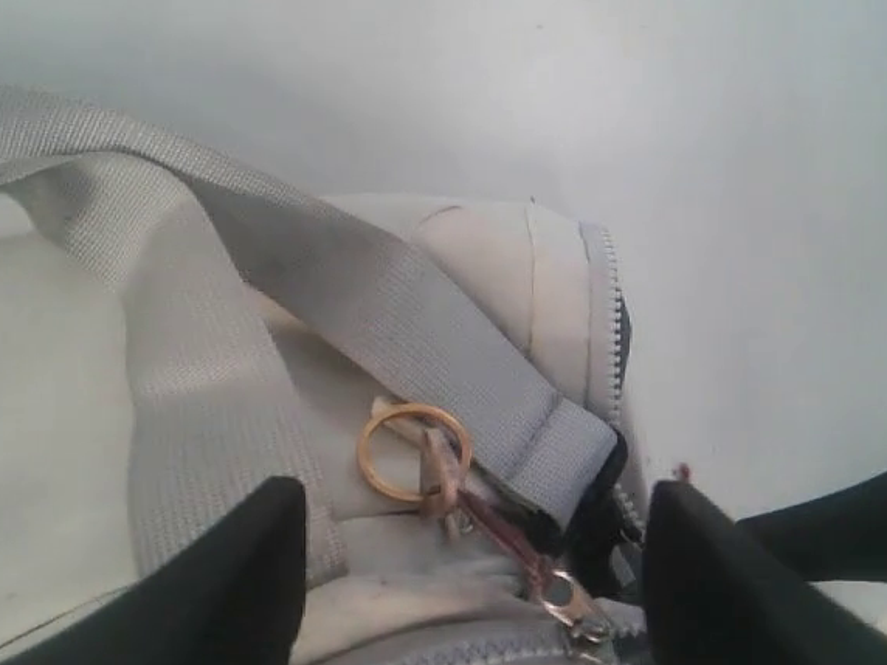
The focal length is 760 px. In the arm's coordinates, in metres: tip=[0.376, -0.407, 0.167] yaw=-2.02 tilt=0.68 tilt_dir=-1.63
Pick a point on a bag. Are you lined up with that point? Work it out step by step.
Bag: at (197, 326)
Going straight down, the gripper lands at: (191, 377)
Gap right in the image: about -0.010 m
Gap up in the image: about 0.021 m
Image right, in the arm's axes = (cos(yaw), sin(yaw)) = (cos(-2.02), sin(-2.02)) = (-0.434, -0.901)
Image up, in the arm's axes = (-sin(yaw), cos(yaw)) = (0.901, -0.434)
Move = gap right * image right + gap up * image up = -0.010 * (-0.434, -0.901) + 0.021 * (0.901, -0.434) = (0.023, 0.000) m
New position = tip + move = (0.376, -0.407) + (0.023, 0.000) = (0.399, -0.407) m
Length of the move = sqrt(0.023^2 + 0.000^2) = 0.023 m
Lined up (within 0.02 m)? 0.023 >= 0.02, so no
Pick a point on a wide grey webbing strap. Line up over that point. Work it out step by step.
Wide grey webbing strap: at (366, 290)
Going straight down, the gripper lands at: (191, 377)
Gap right in the image: about 0.035 m
Gap up in the image: about 0.028 m
Image right, in the arm's axes = (cos(yaw), sin(yaw)) = (cos(-2.02), sin(-2.02)) = (-0.434, -0.901)
Image up, in the arm's axes = (-sin(yaw), cos(yaw)) = (0.901, -0.434)
Move = gap right * image right + gap up * image up = 0.035 * (-0.434, -0.901) + 0.028 * (0.901, -0.434) = (0.010, -0.044) m
New position = tip + move = (0.376, -0.407) + (0.010, -0.044) = (0.386, -0.451) m
Length of the move = sqrt(0.010^2 + (-0.044)^2) = 0.045 m
Lined up before the move (within 0.02 m)? 0.045 >= 0.02, so no
